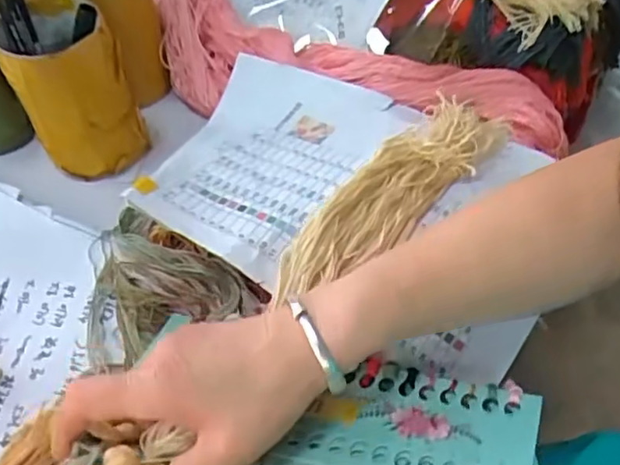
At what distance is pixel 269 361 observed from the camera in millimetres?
319

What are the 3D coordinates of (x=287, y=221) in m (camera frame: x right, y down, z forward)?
(-0.015, -0.007, 0.431)

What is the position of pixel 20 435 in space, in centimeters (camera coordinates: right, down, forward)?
(-16.9, 12.0, 37.7)

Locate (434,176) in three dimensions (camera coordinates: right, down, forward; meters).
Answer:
(0.093, -0.042, 0.455)

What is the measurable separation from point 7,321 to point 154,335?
4.37 inches

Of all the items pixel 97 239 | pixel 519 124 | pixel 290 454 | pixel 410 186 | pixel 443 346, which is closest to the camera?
pixel 290 454

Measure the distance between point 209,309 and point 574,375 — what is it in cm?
91.9

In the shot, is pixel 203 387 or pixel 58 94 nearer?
pixel 203 387

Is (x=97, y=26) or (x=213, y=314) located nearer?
(x=213, y=314)

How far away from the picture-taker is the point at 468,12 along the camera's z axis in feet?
1.98

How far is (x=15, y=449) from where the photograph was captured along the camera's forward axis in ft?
1.22

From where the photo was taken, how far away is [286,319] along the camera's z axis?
0.33 meters

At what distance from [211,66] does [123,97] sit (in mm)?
106

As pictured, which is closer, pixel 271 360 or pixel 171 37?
pixel 271 360

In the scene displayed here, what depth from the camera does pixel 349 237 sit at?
16.56 inches

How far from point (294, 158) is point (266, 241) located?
0.314 ft

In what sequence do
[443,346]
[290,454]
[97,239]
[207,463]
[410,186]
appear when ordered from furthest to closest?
[97,239], [410,186], [443,346], [290,454], [207,463]

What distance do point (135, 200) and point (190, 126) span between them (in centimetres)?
18.6

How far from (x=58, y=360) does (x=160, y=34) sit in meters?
0.31

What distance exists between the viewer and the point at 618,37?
0.69 metres

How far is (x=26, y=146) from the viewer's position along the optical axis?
0.57 m

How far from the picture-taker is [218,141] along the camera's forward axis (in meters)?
0.51

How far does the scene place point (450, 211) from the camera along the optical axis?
1.474ft
